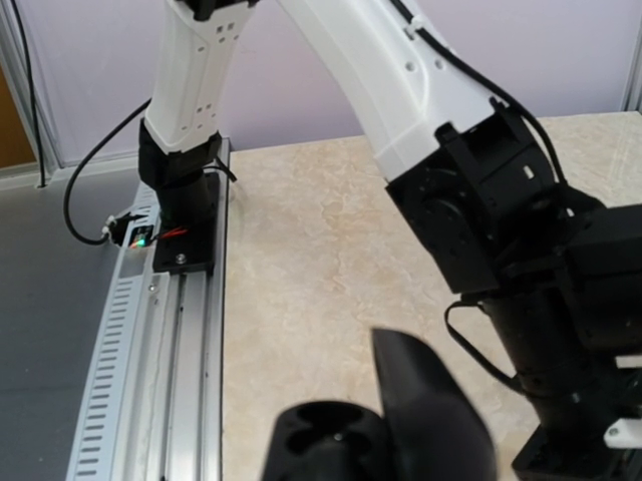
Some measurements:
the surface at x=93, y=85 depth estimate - 73 cm
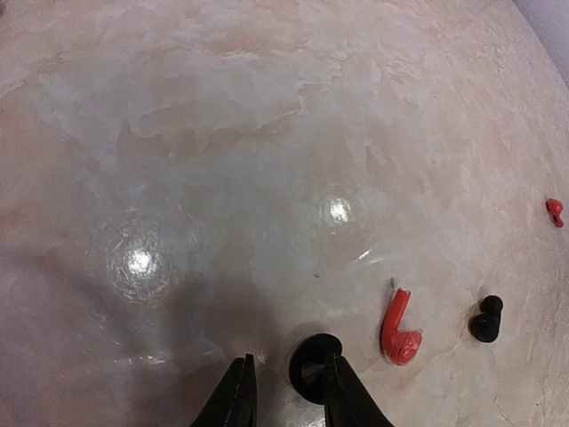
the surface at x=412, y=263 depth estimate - 14 cm
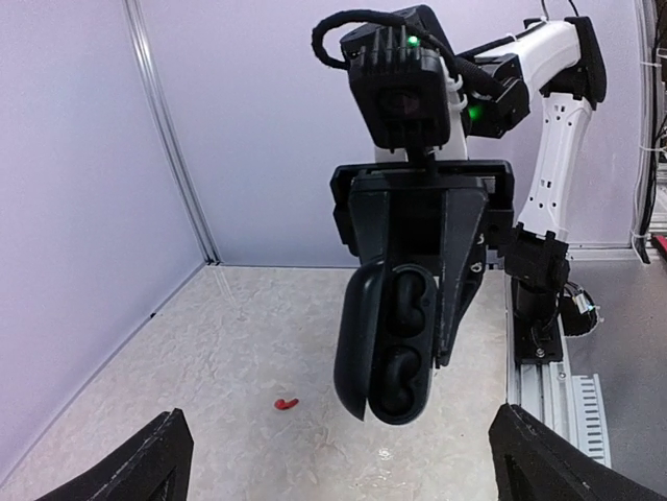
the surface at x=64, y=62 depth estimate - 53 cm
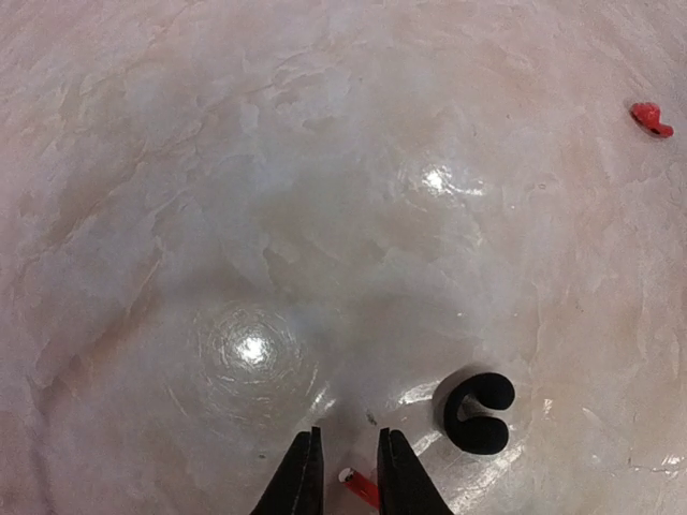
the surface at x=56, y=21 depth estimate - 15 cm
